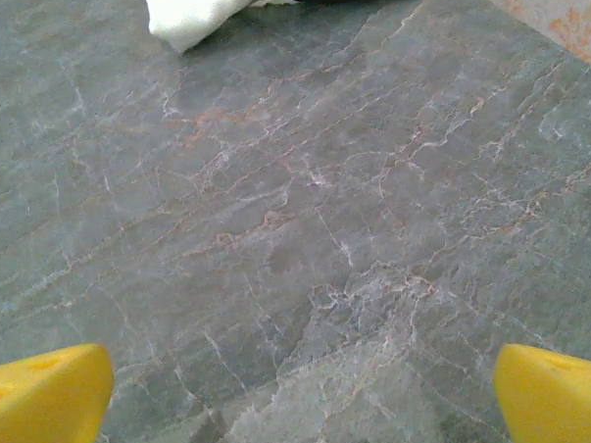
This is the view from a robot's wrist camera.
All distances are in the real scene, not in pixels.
How far would I have to move to get from point column 438, row 116 to point column 533, row 190 in a straight line? A rough figure will do. Spell it out. -> six centimetres
What's the depth to point column 539, row 299? A rough figure will do. Spell it out. -> fourteen centimetres
Is the distance from the camera to point column 211, row 442 smaller than the distance from the camera to point column 193, row 284? -> yes
Point column 533, row 190 is how far from the camera? A rough figure will do. Spell it out. -> sixteen centimetres
Does point column 308, row 377 appear deeper in the image than point column 438, row 116? -> no
Point column 97, row 167 is how far from the camera? A rough figure will do. Spell it out. -> twenty centimetres
Give me the direct distance from point column 539, row 299 to point column 211, row 442. A rough figure will do. Spell it out. -> twelve centimetres
